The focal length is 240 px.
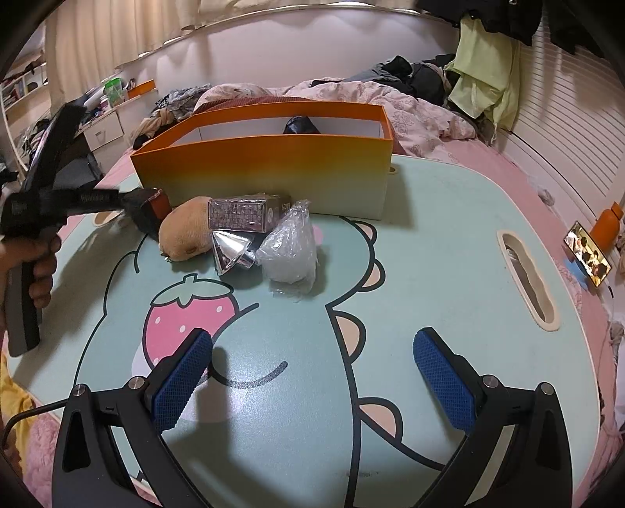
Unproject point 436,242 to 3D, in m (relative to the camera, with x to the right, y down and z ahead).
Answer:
(0.093, -0.015, 0.160)

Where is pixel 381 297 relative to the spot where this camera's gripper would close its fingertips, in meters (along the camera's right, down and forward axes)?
(0.040, -0.017, 0.004)

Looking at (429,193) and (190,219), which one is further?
(429,193)

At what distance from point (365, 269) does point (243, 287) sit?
77 millimetres

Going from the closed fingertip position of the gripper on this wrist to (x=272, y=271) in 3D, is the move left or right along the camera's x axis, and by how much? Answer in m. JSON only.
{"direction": "left", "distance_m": 0.021}

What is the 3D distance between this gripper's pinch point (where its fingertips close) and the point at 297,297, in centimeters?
2.0

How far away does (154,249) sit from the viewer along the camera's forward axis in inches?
6.92

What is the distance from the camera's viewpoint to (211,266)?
15.7 centimetres

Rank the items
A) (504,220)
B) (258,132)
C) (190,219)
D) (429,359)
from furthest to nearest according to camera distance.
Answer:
(258,132)
(504,220)
(190,219)
(429,359)

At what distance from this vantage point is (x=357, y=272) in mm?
146

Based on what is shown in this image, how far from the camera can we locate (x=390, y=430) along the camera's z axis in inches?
3.36

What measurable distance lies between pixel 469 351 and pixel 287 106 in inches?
11.12

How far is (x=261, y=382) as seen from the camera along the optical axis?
4.15 inches

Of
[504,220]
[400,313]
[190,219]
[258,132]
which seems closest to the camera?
[400,313]

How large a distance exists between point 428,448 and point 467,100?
3.589ft

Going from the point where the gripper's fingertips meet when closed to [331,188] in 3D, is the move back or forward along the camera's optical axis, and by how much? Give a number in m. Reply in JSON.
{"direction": "forward", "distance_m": 0.044}

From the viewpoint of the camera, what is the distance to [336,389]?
0.333ft

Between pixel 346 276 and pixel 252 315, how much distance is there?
0.061 metres

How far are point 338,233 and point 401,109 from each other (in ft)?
1.499

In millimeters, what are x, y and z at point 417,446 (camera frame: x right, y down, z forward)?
(49, 84, 78)

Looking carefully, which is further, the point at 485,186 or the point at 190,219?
the point at 485,186

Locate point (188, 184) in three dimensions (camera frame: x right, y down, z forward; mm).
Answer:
(-109, -70, 187)

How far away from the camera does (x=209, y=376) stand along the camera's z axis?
107mm

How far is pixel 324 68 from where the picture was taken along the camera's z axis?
95.2 cm

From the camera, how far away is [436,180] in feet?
0.716

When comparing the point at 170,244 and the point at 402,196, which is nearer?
the point at 170,244

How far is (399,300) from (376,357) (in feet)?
0.123
